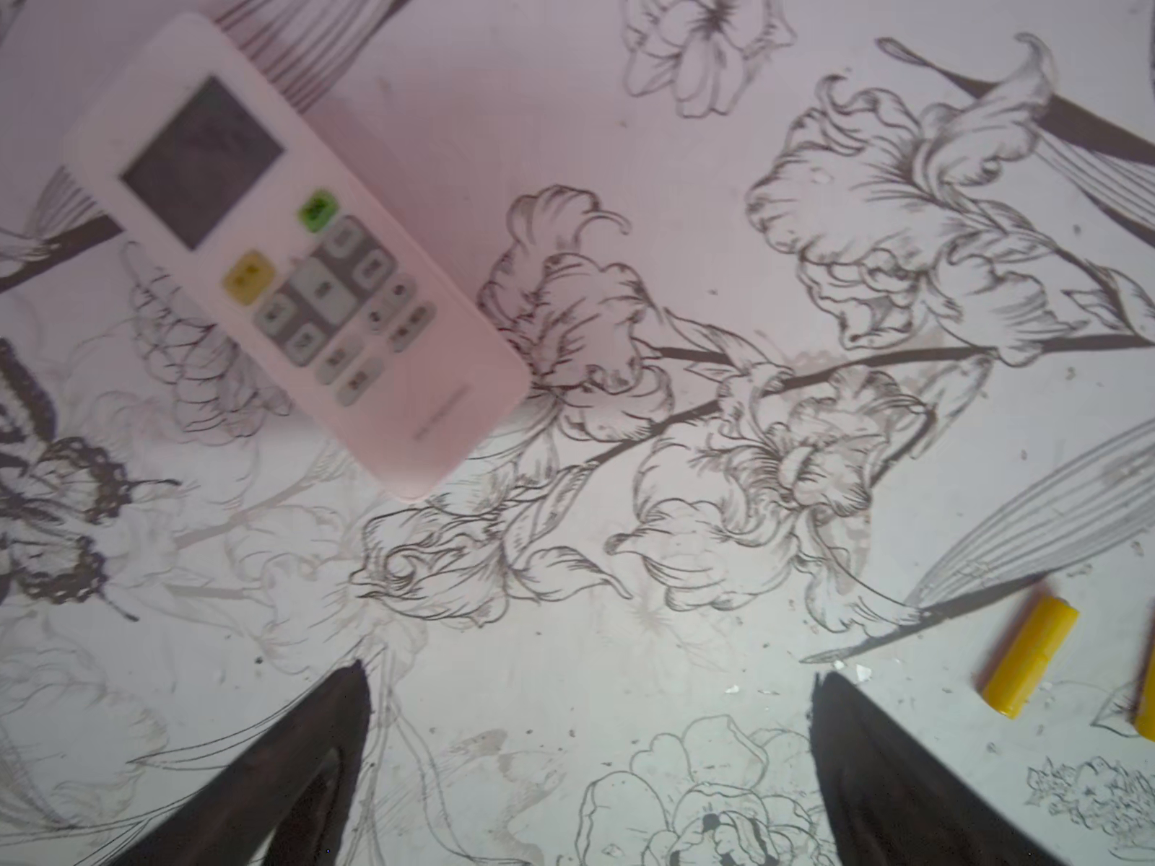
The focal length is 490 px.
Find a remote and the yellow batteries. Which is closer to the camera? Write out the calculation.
Remote: pixel (297, 255), depth ≈ 13.6 cm
Yellow batteries: pixel (1029, 655), depth ≈ 17.2 cm
Comparison: 13.6 < 17.2
Closer: remote
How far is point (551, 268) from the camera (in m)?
0.157
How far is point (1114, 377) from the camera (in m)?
0.172
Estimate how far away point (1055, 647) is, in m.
0.171
